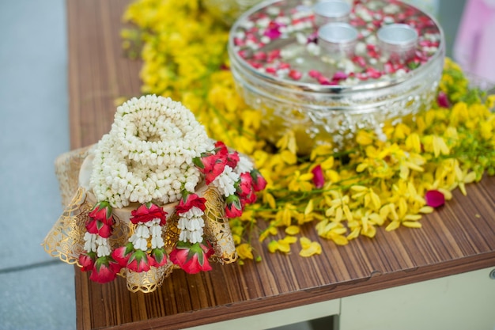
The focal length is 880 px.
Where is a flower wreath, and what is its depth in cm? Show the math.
Position in the image: (156, 179)
Opposite edges: (104, 282), (198, 123)
Size in the image = √((198 − 104)² + (282 − 123)²) = 185 px
Actual size ≈ 20.0 cm
Depth = focal length × actual size ÷ size in the image = 880 × 20.0 ÷ 185 = 95.1 cm
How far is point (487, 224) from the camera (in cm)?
109.7
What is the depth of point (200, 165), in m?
0.954
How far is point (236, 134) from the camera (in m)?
1.239
